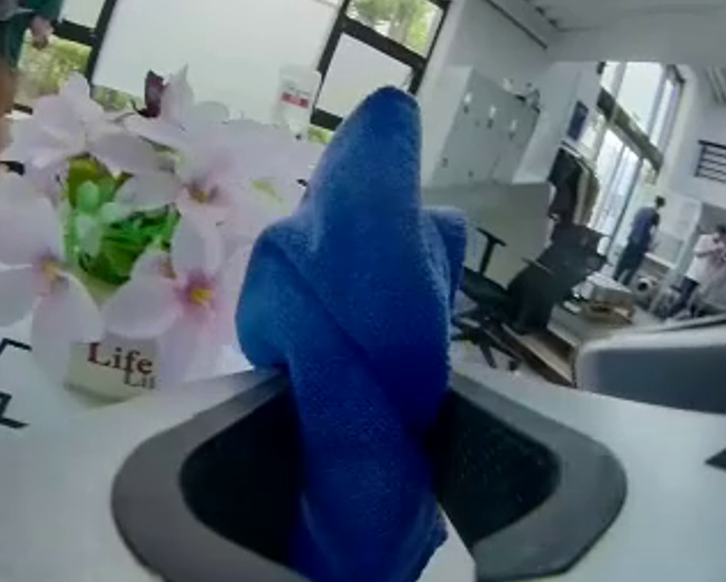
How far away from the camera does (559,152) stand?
324.8cm

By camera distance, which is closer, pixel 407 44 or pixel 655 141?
pixel 407 44

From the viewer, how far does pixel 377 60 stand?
2573 millimetres

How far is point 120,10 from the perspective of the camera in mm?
1635

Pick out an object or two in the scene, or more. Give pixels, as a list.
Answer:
- flower pot [106, 355]

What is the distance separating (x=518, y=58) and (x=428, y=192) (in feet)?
6.211

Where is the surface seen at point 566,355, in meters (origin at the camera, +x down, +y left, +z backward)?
(0.528, -1.467, -2.403)

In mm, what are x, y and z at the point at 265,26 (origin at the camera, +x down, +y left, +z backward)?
(-2001, 783, -2104)

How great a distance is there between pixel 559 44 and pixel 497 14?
850 millimetres

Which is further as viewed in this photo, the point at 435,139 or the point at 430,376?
the point at 435,139

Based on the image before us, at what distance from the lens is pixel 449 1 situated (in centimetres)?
240.8

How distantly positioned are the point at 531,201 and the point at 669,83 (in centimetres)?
566.3

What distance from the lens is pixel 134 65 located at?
6.238 feet

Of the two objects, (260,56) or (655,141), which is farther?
(655,141)

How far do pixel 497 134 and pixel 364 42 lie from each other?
1409mm

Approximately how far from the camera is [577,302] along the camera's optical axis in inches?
118.57

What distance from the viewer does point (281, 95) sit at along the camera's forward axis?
193.5cm

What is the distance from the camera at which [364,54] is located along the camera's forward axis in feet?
8.191
